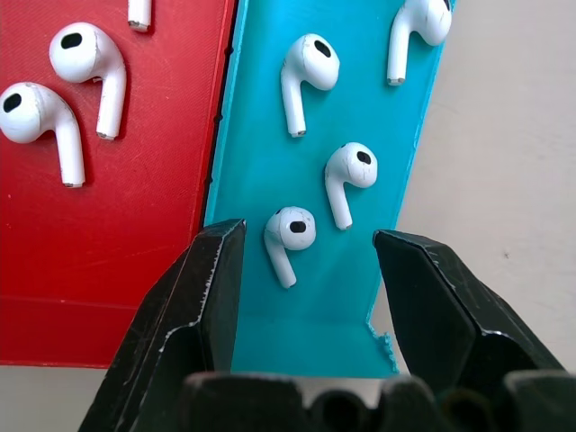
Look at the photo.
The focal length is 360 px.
the point at x=526, y=166 depth from viewpoint - 146 millimeters
measured distance the point at x=407, y=170 to the point at x=133, y=50 - 101 millimeters
the point at x=407, y=170 or the point at x=27, y=166 farther away - the point at x=407, y=170
the point at x=432, y=89-the point at x=50, y=130 closer to camera - the point at x=50, y=130
